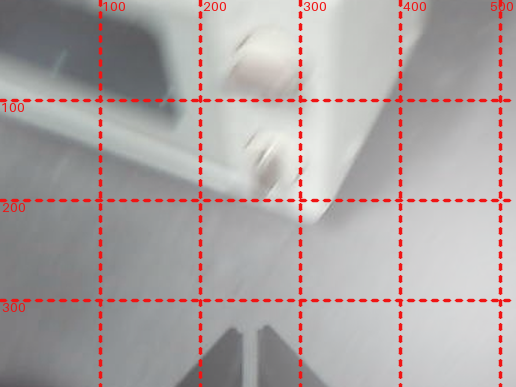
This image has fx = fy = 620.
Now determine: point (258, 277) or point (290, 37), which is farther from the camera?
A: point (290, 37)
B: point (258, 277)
B
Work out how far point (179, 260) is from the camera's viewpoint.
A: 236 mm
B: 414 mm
B
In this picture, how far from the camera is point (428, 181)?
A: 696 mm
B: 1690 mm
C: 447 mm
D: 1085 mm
C
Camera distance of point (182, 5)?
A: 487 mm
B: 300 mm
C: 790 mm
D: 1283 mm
B
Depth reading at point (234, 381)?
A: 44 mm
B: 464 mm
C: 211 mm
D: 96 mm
D
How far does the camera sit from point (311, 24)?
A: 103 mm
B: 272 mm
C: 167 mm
B
